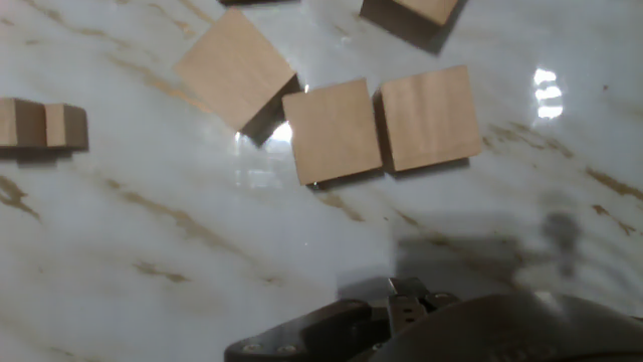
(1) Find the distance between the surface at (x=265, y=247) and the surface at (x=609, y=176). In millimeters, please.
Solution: Approx. 283 mm.
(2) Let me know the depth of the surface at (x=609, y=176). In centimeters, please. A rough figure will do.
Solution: Approx. 37 cm.
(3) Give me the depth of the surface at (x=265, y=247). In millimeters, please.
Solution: Approx. 365 mm.
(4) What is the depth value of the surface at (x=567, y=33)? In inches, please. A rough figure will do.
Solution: Approx. 14 in.
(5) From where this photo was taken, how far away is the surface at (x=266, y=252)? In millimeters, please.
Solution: Approx. 365 mm.
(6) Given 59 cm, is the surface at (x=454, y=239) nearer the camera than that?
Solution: Yes.
